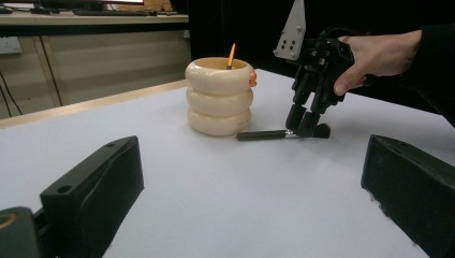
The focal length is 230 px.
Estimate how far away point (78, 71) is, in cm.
134.2
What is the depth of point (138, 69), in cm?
161.8
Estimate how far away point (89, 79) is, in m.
1.398
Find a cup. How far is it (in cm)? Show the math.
Pixel: (218, 89)
Edge pixels: (186, 96), (252, 96)
Size in pixels = 252 - 186 = 66 px
Real size ≈ 9.7 cm
Distance from the camera = focal length × real size / size in pixels = 230 × 9.7 / 66 = 33.8 cm
